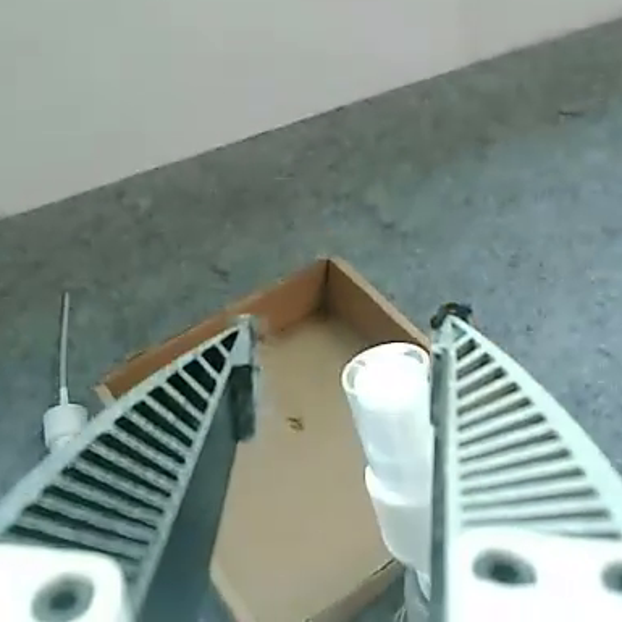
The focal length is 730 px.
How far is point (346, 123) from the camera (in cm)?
57.9
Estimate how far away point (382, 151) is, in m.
0.55
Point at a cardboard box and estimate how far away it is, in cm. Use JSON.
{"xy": [301, 556], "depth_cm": 34.6}
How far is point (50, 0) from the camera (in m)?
0.44
